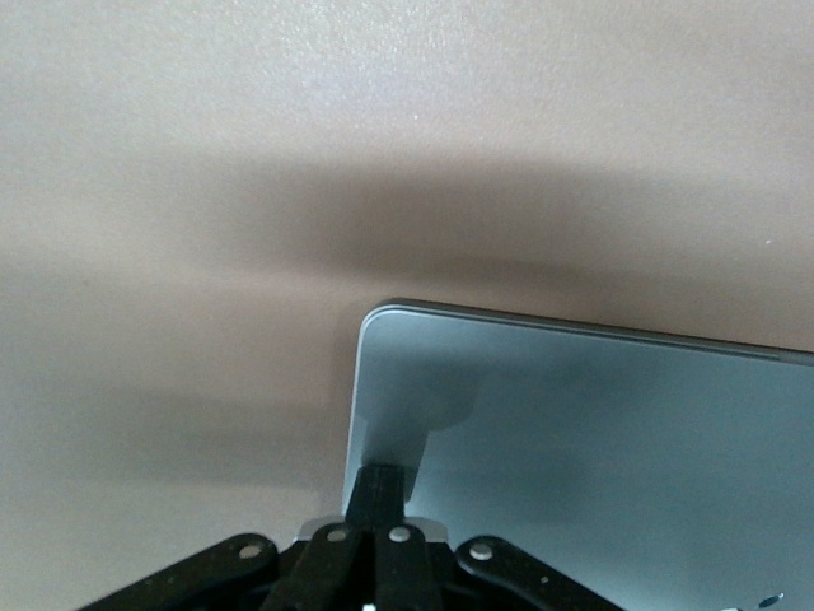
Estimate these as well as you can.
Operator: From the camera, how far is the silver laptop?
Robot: 16.1 cm.
